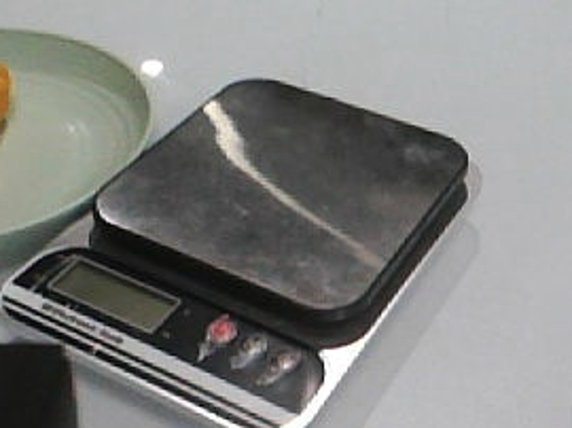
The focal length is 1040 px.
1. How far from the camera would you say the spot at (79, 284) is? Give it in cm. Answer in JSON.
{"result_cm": 44.4}
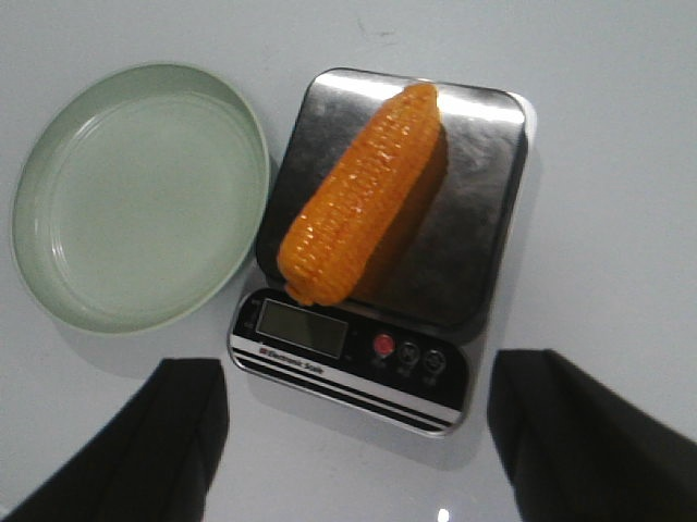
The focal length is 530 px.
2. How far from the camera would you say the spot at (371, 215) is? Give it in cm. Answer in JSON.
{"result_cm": 27.4}
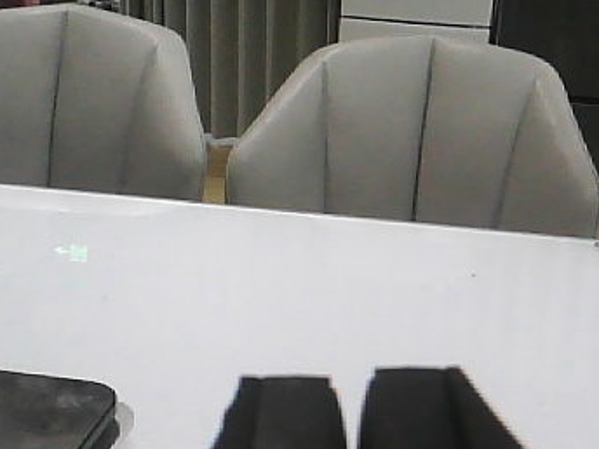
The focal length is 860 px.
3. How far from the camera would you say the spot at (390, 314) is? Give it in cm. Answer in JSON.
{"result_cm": 67.3}
